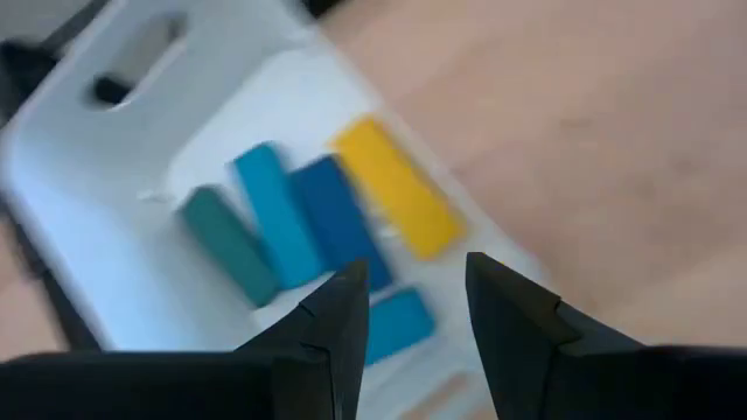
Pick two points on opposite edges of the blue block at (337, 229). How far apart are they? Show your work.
Physical span ≈ 2.7 cm
Opposite edges: (317, 239), (364, 217)
Apparent span = √((364 - 317)² + (239 - 217)²) = 52 px
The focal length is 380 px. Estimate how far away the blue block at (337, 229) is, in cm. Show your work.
Depth = focal length · physical span / apparent span = 380 · 2.7 / 52 = 19.7 cm
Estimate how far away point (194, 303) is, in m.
0.192
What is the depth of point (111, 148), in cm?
19.2
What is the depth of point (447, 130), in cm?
19.6
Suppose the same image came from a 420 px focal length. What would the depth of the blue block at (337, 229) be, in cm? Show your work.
Depth = focal length · physical span / apparent span = 420 · 2.7 / 52 = 21.8 cm
